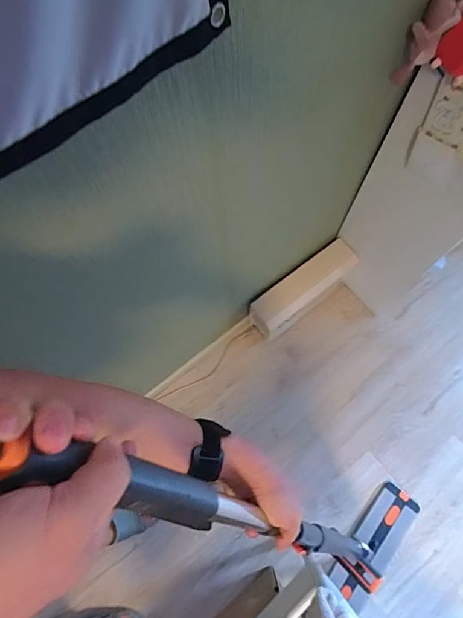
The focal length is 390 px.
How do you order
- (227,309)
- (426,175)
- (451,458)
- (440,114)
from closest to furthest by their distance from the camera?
(440,114), (426,175), (227,309), (451,458)

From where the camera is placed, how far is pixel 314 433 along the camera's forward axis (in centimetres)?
129.0

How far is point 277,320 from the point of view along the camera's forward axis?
1213mm

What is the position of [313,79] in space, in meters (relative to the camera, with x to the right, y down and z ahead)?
(0.122, -0.338, 0.552)

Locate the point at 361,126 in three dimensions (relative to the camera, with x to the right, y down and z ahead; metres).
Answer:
(0.271, -0.380, 0.779)

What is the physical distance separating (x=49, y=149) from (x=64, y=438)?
26.8 cm

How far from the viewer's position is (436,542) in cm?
120.1

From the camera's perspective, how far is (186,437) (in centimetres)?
38.3

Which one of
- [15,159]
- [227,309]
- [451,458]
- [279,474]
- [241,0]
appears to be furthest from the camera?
[451,458]

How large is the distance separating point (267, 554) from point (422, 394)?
714 mm

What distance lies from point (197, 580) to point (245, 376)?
0.610m

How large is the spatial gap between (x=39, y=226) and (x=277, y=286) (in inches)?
33.87

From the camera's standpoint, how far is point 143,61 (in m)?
0.332

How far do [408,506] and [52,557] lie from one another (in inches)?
52.17

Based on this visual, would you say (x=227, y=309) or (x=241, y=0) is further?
(x=227, y=309)

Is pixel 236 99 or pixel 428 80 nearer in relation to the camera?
pixel 236 99

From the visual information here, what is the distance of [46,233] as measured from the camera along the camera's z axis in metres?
0.448

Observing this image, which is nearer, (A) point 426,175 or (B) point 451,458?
(A) point 426,175

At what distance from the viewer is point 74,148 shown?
1.216 feet

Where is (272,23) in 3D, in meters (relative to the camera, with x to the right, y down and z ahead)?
(0.047, -0.326, 0.428)

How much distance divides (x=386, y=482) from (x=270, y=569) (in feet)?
1.445

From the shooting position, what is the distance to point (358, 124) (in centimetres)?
76.9

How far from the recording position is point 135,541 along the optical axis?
4.020 feet
